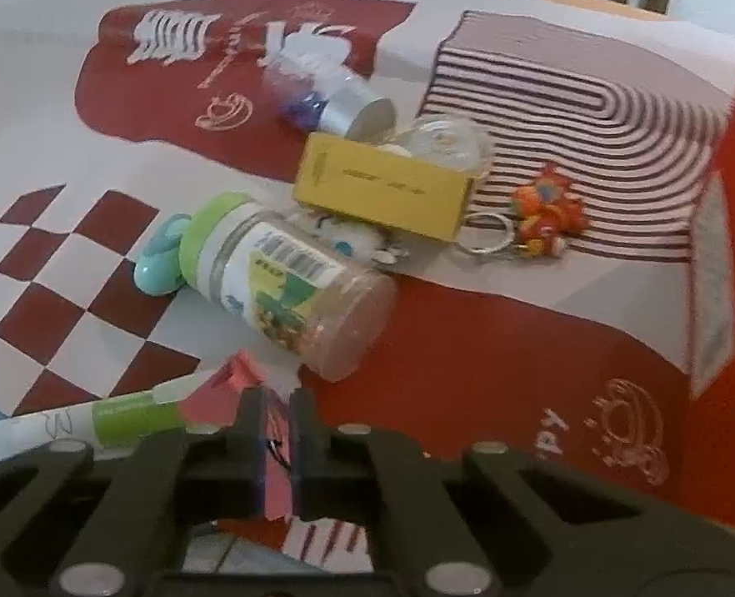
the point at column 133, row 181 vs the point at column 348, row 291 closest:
The point at column 348, row 291
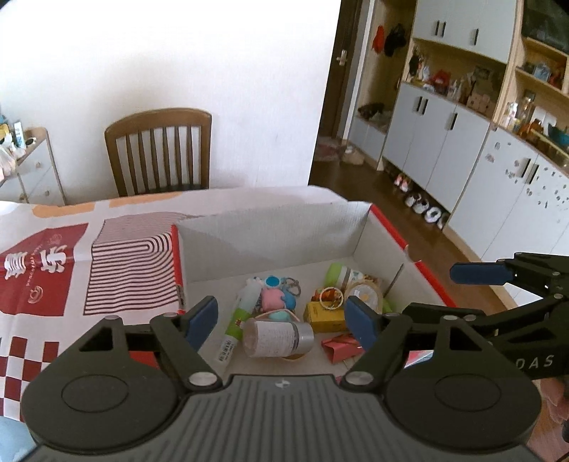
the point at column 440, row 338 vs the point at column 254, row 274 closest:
The point at column 440, row 338
